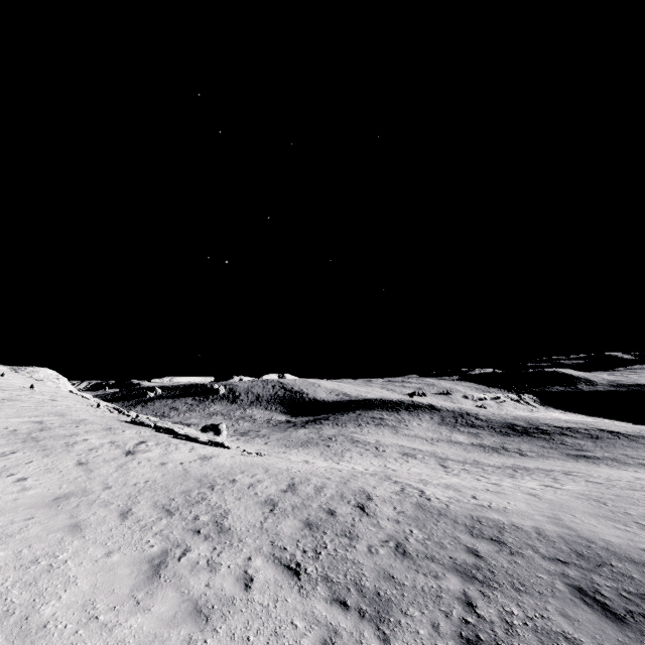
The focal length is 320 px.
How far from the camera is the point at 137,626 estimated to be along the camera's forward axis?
538 cm

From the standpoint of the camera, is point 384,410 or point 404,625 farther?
point 384,410

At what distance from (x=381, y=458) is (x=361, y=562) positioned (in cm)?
2575

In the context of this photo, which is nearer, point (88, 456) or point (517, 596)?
point (517, 596)

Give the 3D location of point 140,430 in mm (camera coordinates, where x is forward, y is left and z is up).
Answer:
(18688, 10541, -6278)

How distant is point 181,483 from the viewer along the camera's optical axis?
1137cm

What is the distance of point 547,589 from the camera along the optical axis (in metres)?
7.09

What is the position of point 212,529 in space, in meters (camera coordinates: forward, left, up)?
(8.56, 2.93, -5.50)

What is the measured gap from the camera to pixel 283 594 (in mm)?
6492

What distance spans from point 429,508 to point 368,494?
2219mm

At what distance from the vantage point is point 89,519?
8172 millimetres

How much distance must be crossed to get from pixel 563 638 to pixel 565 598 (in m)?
1.29

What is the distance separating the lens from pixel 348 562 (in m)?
7.71

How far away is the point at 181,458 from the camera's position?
1438 centimetres

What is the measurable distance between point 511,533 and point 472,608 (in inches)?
154

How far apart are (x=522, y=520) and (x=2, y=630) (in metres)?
12.6

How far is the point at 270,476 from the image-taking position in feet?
44.1

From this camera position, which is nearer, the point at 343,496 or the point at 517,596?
the point at 517,596

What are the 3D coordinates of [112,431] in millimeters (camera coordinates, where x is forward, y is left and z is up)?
(17172, 11189, -5822)

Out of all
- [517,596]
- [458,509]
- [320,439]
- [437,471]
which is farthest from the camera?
[320,439]

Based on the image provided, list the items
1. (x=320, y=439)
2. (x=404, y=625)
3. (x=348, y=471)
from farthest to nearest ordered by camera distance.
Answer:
(x=320, y=439)
(x=348, y=471)
(x=404, y=625)

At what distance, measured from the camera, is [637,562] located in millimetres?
8094

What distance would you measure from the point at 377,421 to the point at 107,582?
199 ft
